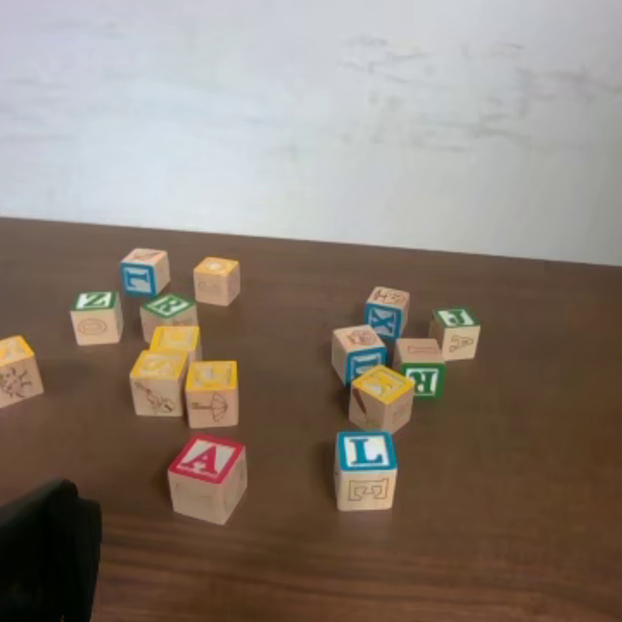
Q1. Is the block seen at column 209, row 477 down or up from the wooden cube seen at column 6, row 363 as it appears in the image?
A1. down

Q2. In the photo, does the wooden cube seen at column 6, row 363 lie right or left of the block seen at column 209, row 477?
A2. left

